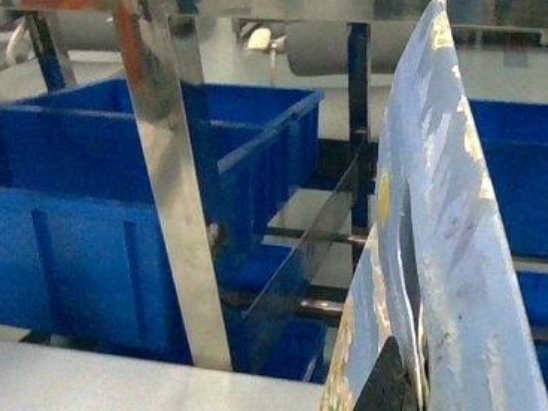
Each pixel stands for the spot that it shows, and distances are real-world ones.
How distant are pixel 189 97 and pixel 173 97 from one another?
0.013 metres

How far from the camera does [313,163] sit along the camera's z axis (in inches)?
45.20

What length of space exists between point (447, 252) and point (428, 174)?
1.9cm

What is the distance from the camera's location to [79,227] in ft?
1.986

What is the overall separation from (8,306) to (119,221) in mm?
192

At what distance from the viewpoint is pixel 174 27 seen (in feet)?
1.248

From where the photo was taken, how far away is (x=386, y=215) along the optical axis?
131 millimetres

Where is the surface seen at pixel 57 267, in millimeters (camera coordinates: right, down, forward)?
(-215, 63, 637)

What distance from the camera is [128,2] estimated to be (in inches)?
14.54

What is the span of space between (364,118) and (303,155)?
0.133 metres

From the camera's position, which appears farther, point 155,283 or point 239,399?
point 155,283

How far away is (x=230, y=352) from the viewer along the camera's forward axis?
524 millimetres

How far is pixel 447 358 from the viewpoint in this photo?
7.6 cm

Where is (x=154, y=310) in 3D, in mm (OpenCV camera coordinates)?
(-118, 106, 621)

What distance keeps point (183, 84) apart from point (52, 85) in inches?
38.51

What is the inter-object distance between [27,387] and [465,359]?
551 mm

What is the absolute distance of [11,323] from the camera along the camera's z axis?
688mm

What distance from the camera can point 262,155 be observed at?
846mm

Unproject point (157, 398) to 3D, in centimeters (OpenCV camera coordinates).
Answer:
(-9.7, 16.3, 51.9)
